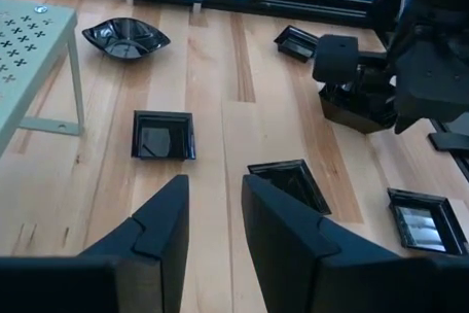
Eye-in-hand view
Input: Which way should the glossy black mini shaped plate @ x=163, y=130 be pushed to move it toward the middle of the photo, left or right?
Output: right
Input: If you stood beside the camera facing the same way as the lens, which side is the glossy black mini shaped plate @ x=163, y=130 on, left or right?
Output: left
